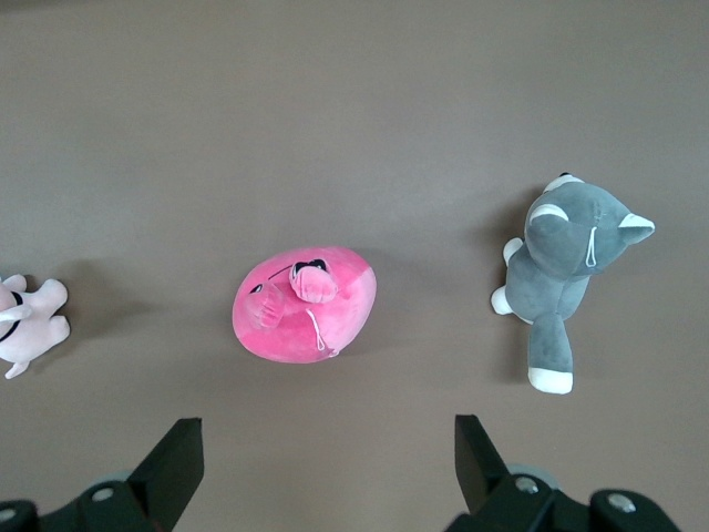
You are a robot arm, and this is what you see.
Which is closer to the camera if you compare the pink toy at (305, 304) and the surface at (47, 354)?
The pink toy at (305, 304)
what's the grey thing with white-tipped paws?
it's a stuffed animal with pointy ears and a little white string loop.
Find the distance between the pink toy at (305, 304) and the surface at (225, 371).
25.1 cm
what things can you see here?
three plush toys and two dark gripper fingers
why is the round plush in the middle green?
it isn't green, the round plush in the middle is bright pink.
